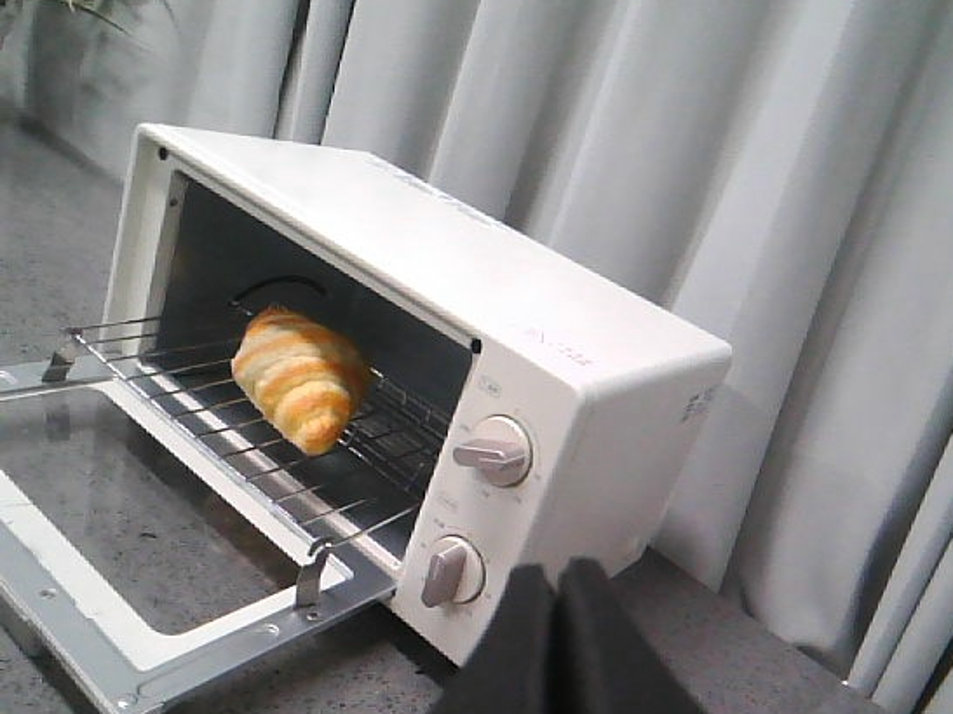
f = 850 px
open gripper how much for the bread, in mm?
about 84 millimeters
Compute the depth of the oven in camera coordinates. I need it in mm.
about 423 millimeters
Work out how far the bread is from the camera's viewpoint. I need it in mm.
about 517 millimeters
